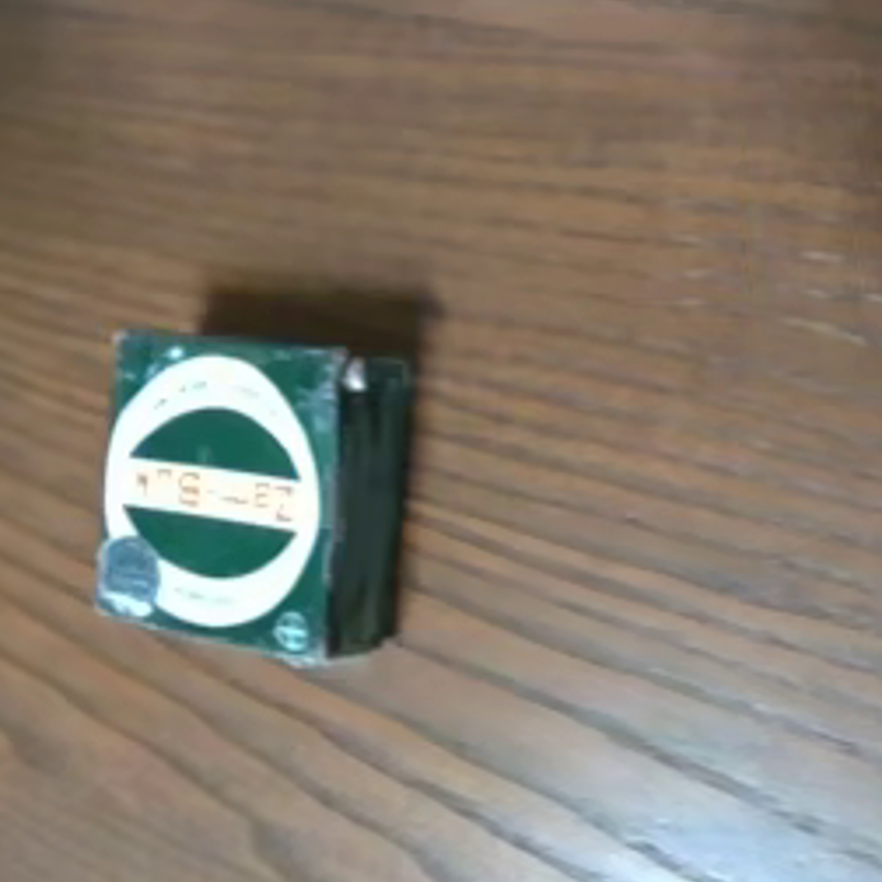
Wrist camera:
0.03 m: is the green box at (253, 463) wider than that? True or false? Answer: true
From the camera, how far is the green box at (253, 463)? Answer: roughly 0.226 m
